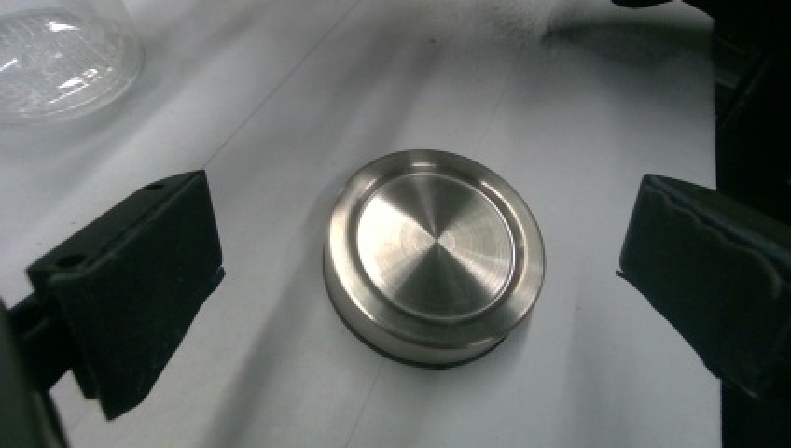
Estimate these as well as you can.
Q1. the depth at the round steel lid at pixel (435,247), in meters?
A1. approx. 0.13 meters

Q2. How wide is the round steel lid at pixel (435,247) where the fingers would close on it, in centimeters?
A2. approx. 7 centimeters

